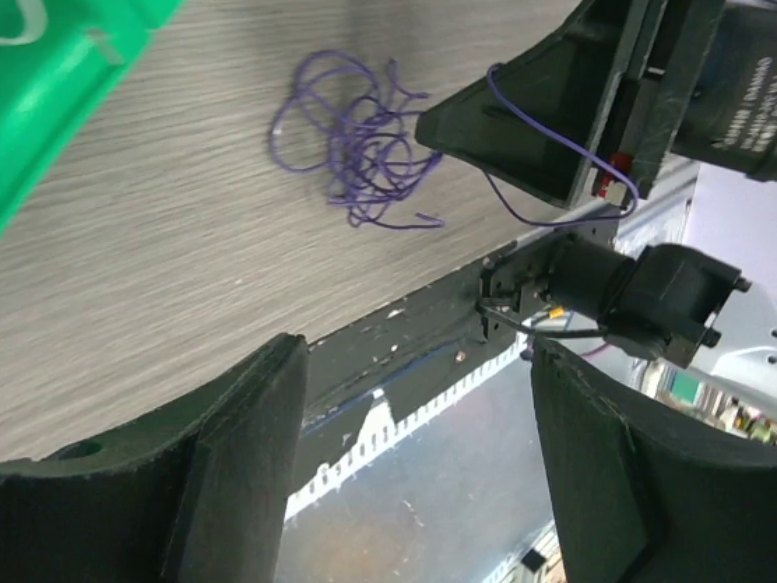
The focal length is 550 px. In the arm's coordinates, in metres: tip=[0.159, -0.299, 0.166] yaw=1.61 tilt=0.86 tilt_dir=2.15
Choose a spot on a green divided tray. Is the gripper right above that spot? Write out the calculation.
Green divided tray: at (70, 9)
Spot straight below the gripper: (180, 211)
Offset right in the picture ≈ -0.038 m
Offset up in the picture ≈ 0.082 m
Picture right, in the arm's axes = (cos(yaw), sin(yaw)) = (cos(1.61), sin(1.61)) = (-0.039, 0.999)
Picture up, in the arm's axes = (-sin(yaw), cos(yaw)) = (-0.999, -0.039)
Move = offset right × picture right + offset up × picture up = -0.038 × (-0.039, 0.999) + 0.082 × (-0.999, -0.039) = (-0.080, -0.041) m
Target = tip + move = (0.159, -0.299) + (-0.080, -0.041) = (0.079, -0.340) m
Length of the move = √((-0.080)² + (-0.041)²) = 0.090 m
Lined up (within 0.02 m)? 0.090 ≥ 0.02, so no
